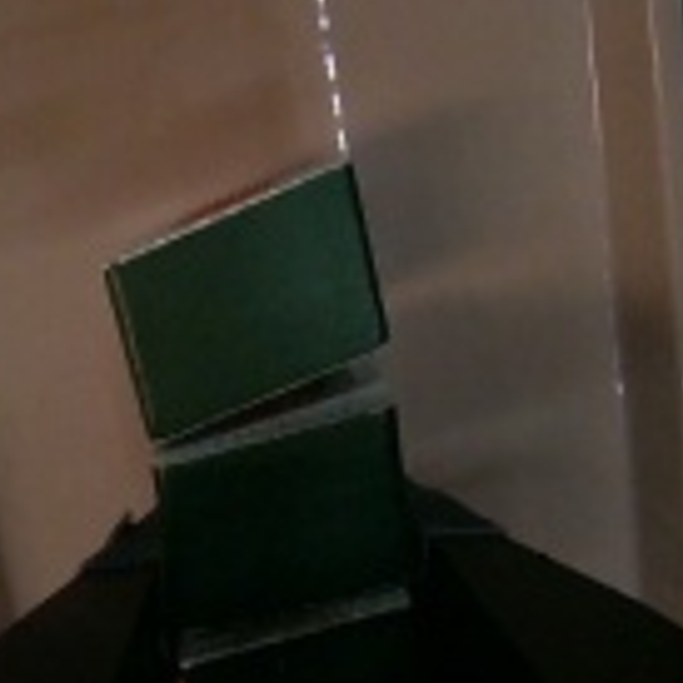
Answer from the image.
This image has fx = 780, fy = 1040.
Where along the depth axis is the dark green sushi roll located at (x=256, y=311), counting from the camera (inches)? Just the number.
4.1

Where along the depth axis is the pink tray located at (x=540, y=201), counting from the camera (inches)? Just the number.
6.1

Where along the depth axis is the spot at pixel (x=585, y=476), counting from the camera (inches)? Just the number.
6.4

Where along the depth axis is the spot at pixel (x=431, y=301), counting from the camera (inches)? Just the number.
6.0

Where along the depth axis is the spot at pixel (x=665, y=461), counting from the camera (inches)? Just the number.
6.3

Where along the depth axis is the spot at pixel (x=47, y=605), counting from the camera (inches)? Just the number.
3.8

